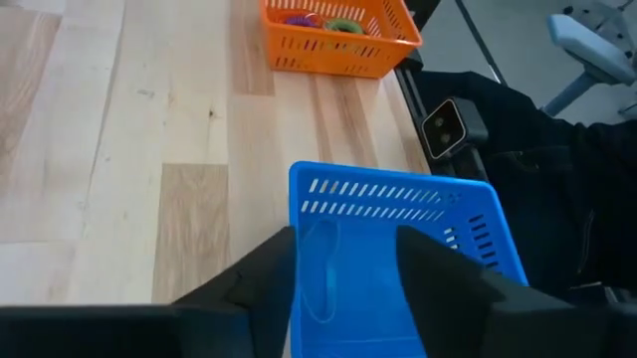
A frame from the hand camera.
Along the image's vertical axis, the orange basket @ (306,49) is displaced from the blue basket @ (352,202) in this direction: up.
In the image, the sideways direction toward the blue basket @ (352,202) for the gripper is right.
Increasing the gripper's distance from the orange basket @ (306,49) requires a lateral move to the right.
